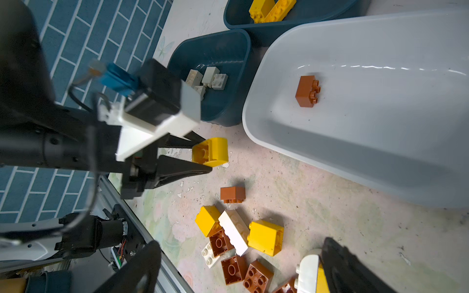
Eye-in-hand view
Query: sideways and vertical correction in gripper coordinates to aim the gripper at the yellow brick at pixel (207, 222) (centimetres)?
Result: Left: 5.0 cm / down: 13.9 cm.
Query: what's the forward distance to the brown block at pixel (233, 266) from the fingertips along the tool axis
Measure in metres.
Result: Approx. 0.091 m.
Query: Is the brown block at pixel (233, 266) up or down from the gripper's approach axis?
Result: Down.
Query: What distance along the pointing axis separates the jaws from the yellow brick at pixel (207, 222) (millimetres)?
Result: Approx. 143 mm.
